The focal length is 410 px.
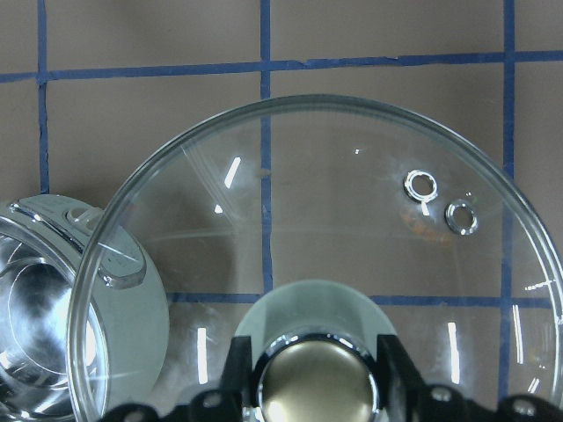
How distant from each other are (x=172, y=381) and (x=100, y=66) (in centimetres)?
33.0

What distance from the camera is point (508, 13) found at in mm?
386

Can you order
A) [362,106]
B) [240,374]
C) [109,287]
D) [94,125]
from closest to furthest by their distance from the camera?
1. [240,374]
2. [362,106]
3. [109,287]
4. [94,125]

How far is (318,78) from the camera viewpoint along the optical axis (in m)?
0.41

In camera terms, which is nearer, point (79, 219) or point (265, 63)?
point (79, 219)

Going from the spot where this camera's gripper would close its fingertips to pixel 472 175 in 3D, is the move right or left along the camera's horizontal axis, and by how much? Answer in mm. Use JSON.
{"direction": "right", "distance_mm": 83}

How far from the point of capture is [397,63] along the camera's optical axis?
0.40 m

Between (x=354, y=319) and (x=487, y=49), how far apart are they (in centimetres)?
34.9

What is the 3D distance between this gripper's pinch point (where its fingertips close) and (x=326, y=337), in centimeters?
2.9

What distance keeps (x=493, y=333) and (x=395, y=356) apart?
323 mm

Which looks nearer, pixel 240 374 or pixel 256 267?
pixel 240 374

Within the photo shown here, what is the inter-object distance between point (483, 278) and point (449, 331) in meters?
0.06

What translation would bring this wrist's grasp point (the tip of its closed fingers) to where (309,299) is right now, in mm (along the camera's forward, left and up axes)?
(1, 2, 24)

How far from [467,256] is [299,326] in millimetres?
306

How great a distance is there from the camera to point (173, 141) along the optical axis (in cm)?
20.8

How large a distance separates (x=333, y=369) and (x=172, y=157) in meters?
0.14

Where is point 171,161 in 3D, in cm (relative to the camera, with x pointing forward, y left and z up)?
(21.5, 6.1, 2.5)

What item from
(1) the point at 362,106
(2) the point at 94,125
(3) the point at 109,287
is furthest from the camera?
(2) the point at 94,125

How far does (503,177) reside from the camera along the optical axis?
0.20m

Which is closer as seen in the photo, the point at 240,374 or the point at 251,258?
the point at 240,374

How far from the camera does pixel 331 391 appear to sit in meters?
0.13

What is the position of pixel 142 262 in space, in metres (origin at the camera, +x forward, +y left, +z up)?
(0.368, 0.131, -0.049)

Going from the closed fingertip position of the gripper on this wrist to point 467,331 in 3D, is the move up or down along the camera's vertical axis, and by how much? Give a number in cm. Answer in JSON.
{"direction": "down", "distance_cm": 6.3}

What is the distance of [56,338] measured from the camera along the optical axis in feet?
1.33

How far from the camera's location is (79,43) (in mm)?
430

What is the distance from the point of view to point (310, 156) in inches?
15.56

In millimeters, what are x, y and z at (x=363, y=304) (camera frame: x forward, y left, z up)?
(162, -31, -38)
